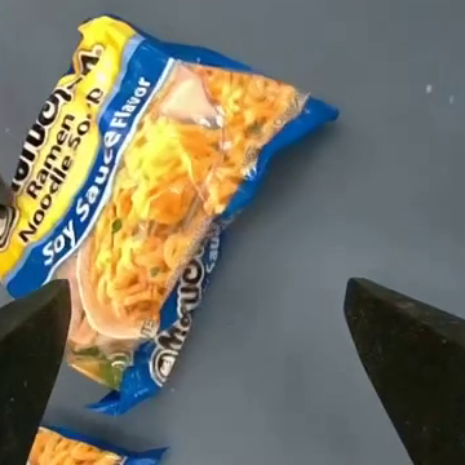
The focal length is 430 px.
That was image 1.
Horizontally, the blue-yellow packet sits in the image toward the left.
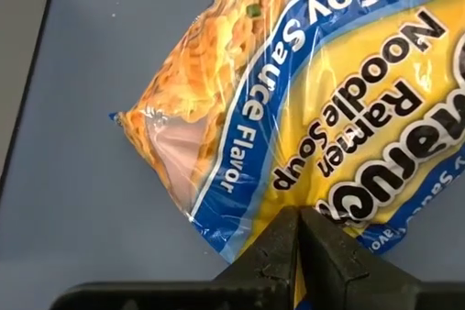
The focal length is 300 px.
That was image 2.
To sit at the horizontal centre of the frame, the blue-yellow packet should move left.
